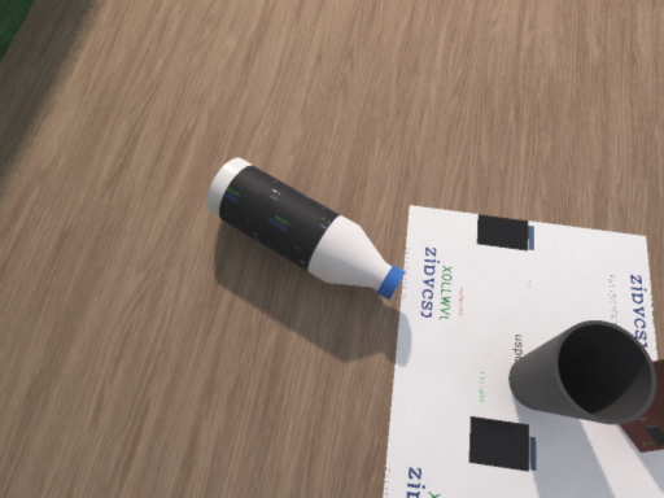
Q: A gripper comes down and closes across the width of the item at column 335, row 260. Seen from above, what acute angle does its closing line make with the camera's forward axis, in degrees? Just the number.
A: 32
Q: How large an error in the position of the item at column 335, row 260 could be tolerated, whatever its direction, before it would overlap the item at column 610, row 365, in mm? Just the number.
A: 122
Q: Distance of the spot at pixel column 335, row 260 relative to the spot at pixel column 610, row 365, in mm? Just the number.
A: 231
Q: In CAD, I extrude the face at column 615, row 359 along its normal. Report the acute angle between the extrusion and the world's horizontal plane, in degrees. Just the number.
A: 5
